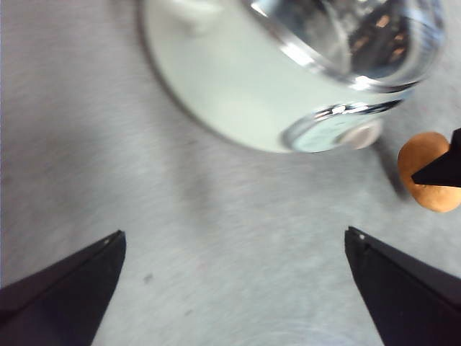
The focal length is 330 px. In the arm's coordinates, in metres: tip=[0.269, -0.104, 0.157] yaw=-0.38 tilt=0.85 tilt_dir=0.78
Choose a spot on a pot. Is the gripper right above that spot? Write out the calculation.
Pot: pixel (238, 87)
Spot straight below the gripper: (159, 275)
Gap right in the picture ≈ 0.027 m
Gap up in the picture ≈ 0.121 m
Picture right, in the arm's axes = (cos(yaw), sin(yaw)) = (cos(-0.38), sin(-0.38)) = (0.929, -0.371)
Picture up, in the arm's axes = (-sin(yaw), cos(yaw)) = (0.371, 0.929)
Move = gap right * picture right + gap up * picture up = 0.027 * (0.929, -0.371) + 0.121 * (0.371, 0.929) = (0.070, 0.102) m
New position = tip + move = (0.269, -0.104) + (0.070, 0.102) = (0.339, -0.002) m
Distance to move = sqrt(0.070^2 + 0.102^2) = 0.124 m
Lined up (within 0.02 m)? 0.124 >= 0.02, so no
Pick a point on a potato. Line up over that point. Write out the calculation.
Potato: pixel (418, 153)
Spot straight below the gripper: (159, 275)
Gap right in the picture ≈ 0.256 m
Gap up in the picture ≈ 0.129 m
Picture right, in the arm's axes = (cos(yaw), sin(yaw)) = (cos(-0.38), sin(-0.38)) = (0.929, -0.371)
Picture up, in the arm's axes = (-sin(yaw), cos(yaw)) = (0.371, 0.929)
Move = gap right * picture right + gap up * picture up = 0.256 * (0.929, -0.371) + 0.129 * (0.371, 0.929) = (0.286, 0.025) m
New position = tip + move = (0.269, -0.104) + (0.286, 0.025) = (0.555, -0.079) m
Distance to move = sqrt(0.286^2 + 0.025^2) = 0.287 m
Lined up already (within 0.02 m)? 0.287 >= 0.02, so no
